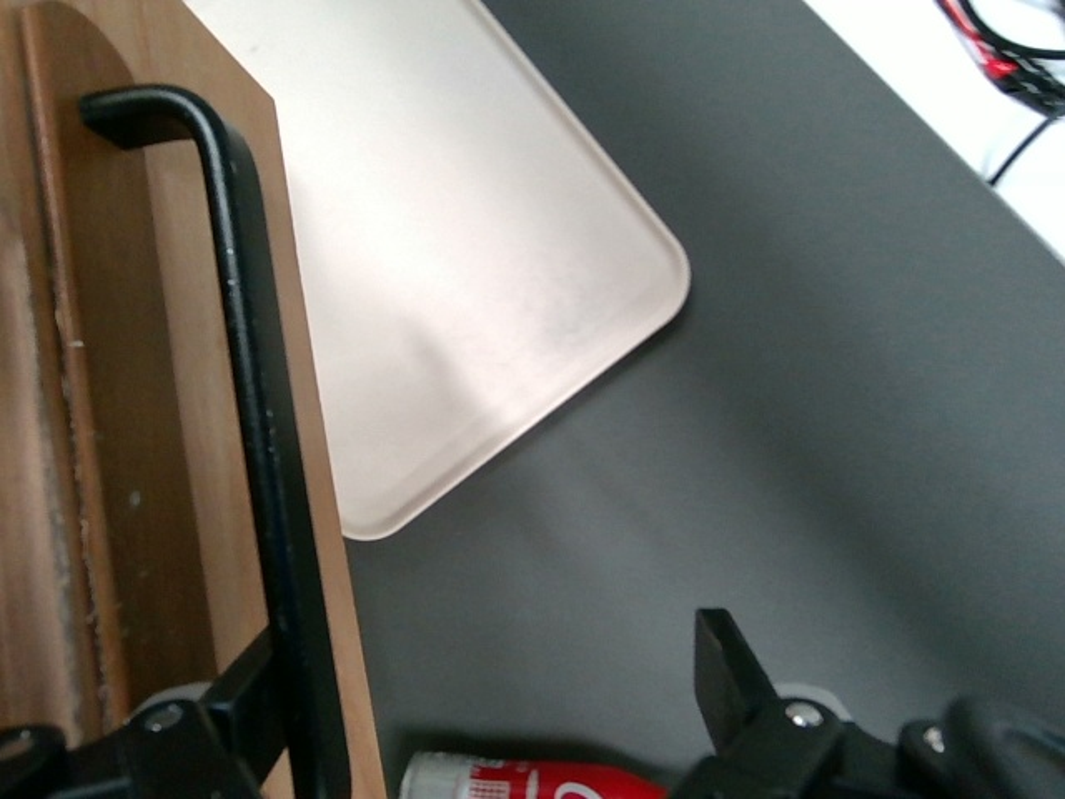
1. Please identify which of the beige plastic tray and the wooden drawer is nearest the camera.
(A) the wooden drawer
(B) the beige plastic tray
A
